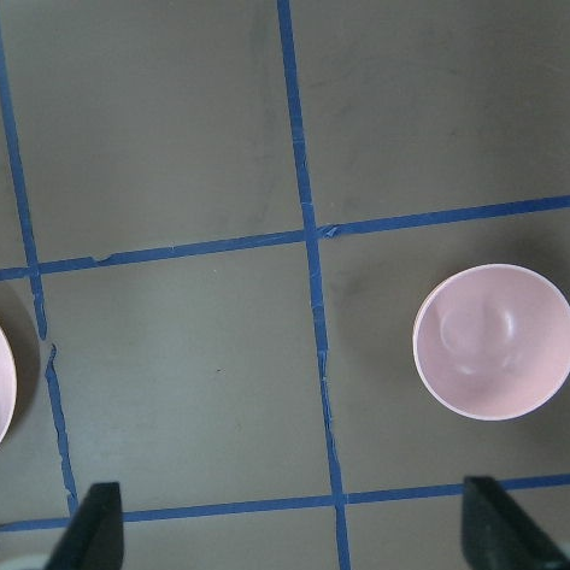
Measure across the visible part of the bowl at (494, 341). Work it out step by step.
Actual span ≈ 11.9 cm
Edge pixels: (495, 264), (495, 421)
Span in the image = 421 - 264 = 157 px
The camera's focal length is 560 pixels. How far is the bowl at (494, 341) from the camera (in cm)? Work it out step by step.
Distance from the camera = focal length · actual span / span in the image = 560 · 11.9 / 157 = 42.4 cm
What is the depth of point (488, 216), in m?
0.456
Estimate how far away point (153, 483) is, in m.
0.507
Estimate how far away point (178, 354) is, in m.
0.489
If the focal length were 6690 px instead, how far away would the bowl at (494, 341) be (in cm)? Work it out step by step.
Distance from the camera = focal length · actual span / span in the image = 6690 · 11.9 / 157 = 507.1 cm
